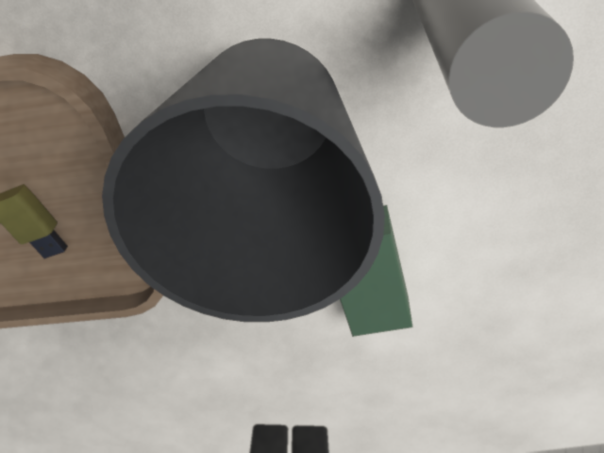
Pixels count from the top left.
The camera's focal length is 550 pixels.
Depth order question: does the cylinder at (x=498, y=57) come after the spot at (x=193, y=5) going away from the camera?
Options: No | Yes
No
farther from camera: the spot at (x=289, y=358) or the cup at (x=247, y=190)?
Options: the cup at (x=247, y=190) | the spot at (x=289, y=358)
the spot at (x=289, y=358)
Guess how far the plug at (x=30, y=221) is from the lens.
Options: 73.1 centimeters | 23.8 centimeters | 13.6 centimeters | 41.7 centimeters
23.8 centimeters
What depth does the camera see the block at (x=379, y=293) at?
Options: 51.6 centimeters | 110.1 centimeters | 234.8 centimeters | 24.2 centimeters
24.2 centimeters
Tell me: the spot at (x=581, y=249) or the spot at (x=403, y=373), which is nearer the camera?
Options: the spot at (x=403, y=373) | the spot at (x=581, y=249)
the spot at (x=581, y=249)
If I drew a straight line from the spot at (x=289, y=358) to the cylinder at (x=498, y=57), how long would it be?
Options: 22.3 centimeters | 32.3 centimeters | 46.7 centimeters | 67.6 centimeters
22.3 centimeters
